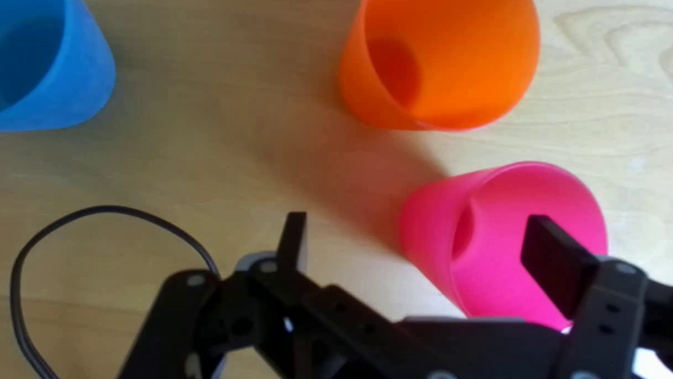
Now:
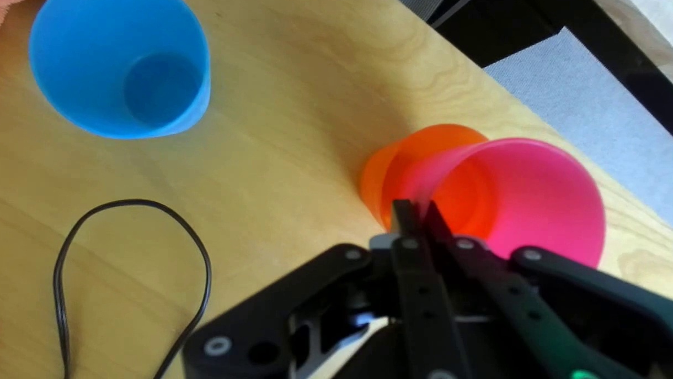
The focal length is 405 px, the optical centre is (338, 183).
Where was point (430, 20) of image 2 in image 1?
out of view
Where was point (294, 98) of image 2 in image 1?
[220, 13]
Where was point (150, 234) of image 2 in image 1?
[119, 250]
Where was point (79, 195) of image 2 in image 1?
[6, 240]
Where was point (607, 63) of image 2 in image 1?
out of view
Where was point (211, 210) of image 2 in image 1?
[180, 192]
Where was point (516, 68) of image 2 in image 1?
out of view
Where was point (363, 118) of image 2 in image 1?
[314, 6]
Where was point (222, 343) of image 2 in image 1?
on the gripper
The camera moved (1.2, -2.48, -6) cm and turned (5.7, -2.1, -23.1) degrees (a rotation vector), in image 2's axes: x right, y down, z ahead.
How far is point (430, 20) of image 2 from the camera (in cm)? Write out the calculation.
Match in image 1: out of view, so can't triangulate
Depth ≈ 104.8 cm
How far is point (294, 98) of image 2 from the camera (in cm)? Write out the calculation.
Match in image 1: (220, 13)
Lens distortion: small
Without the rotation = (220, 13) rotated by (-5.7, 2.1, 23.1) degrees = (304, 31)
Disparity in y = 31 - 98 = -67 px
Pixels from centre = 31 - 183 = -152 px
Depth = (focal length × move down - pixels from centre × move ahead) / disparity = (405 × (-2.48) - (-152) × (-6)) / (-67) = (-1004.4 - 912) / (-67) = -1916.4 / (-67) = 28.6 cm
